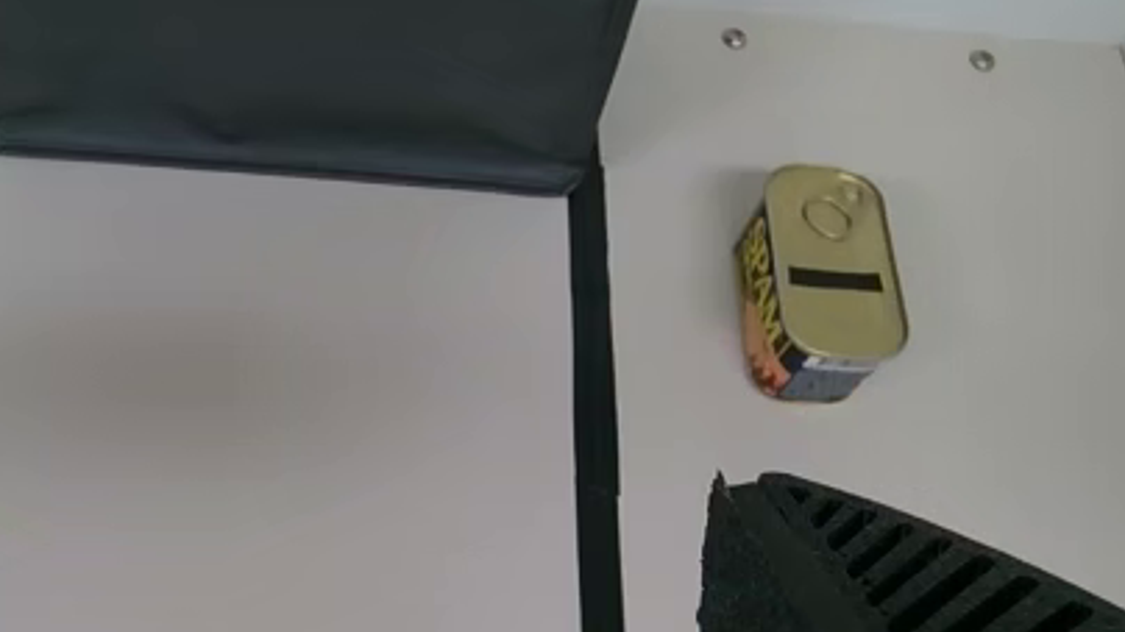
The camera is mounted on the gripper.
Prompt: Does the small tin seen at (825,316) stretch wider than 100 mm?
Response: No

